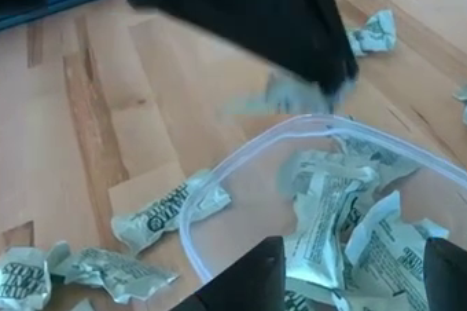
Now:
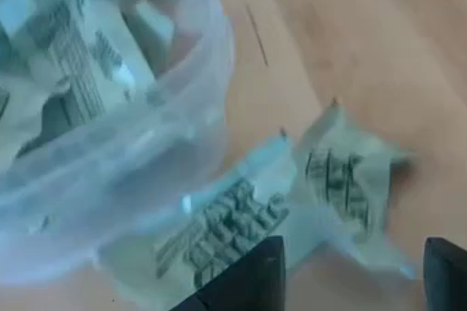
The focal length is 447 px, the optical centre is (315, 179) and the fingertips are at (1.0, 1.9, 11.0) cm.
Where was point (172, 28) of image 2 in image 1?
[445, 230]
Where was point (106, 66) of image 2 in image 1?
[414, 271]
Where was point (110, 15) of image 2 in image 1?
[411, 233]
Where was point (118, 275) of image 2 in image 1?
out of view
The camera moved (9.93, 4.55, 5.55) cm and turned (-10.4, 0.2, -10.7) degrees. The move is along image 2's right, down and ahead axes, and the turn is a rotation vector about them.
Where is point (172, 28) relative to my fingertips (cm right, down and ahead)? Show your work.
Match in image 1: (445, 230)
Lens distortion: small
With the camera's turn undone = (445, 230) rotated by (10.4, -0.2, 10.7) degrees = (438, 172)
Disparity in x = 438 − 172 = 266 px
Pixels from centre = 438 − 315 = 123 px
Depth = (focal length × move right − pixels from centre × move ahead) ÷ disparity = (447 × 9.93 − 123 × 5.55) ÷ 266 = (4438.71 − 682.65) ÷ 266 = 3756.06 ÷ 266 = 14.1 cm
Right of the camera = (x − centre x) × depth ÷ focal length = (172 − 315) × 14.1 ÷ 447 = -4.5 cm
Down from the camera = (y − centre y) × depth ÷ focal length = (28 − 179) × 14.1 ÷ 447 = -4.8 cm
From the fingertips = (right, down, depth) − fingertips = (-4.5, -4.8, 14.1) − (1.0, 1.9, 11.0) = (-5.5, -6.7, 3.1) cm
Between the fingers? no
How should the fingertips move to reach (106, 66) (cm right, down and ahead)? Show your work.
Match in image 1: (414, 271)
Lens distortion: small
With the camera's turn undone = (414, 271) rotated by (10.4, -0.2, 10.7) degrees = (399, 205)
Disparity in x = 399 − 106 = 293 px
Pixels from centre = 399 − 315 = 84 px
Depth = (focal length × move right − pixels from centre × move ahead) ÷ disparity = (447 × 9.93 − 84 × 5.55) ÷ 293 = (4438.71 − 466.2) ÷ 293 = 3972.51 ÷ 293 = 13.6 cm
Right of the camera = (x − centre x) × depth ÷ focal length = (106 − 315) × 13.6 ÷ 447 = -6.4 cm
Down from the camera = (y − centre y) × depth ÷ focal length = (66 − 179) × 13.6 ÷ 447 = -3.4 cm
From the fingertips = (right, down, depth) − fingertips = (-6.4, -3.4, 13.6) − (1.0, 1.9, 11.0) = (-7.4, -5.3, 2.6) cm
Between the fingers? no
